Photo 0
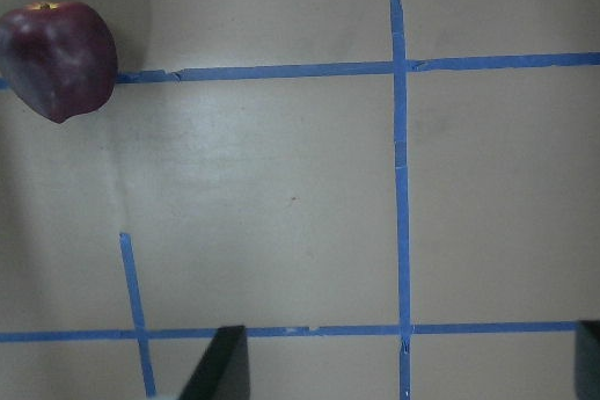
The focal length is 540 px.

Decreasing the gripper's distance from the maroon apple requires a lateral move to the left.
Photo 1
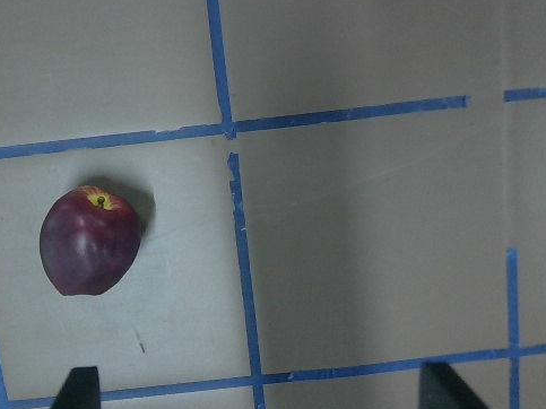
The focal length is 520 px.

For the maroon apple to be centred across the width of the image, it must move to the right.
